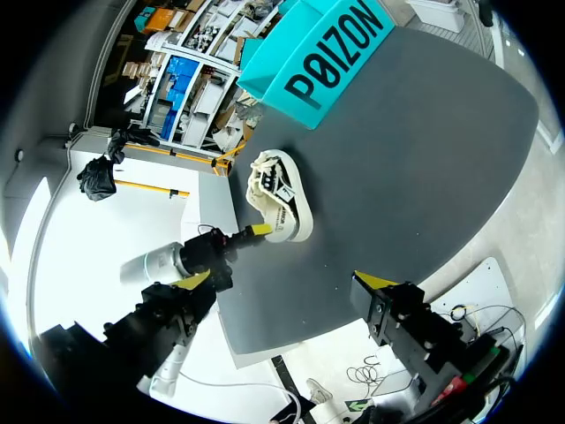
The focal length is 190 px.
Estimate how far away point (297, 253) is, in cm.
40.9
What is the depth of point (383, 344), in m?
0.063
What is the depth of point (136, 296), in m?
1.005
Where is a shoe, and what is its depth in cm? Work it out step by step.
Location: (275, 192)
Opposite edges: (252, 205), (303, 190)
Size in pixels = sqrt((303 - 252)^2 + (205 - 190)^2) = 53 px
Physical size: about 11.3 cm
Distance from the camera = focal length * physical size / size in pixels = 190 * 11.3 / 53 = 40.5 cm
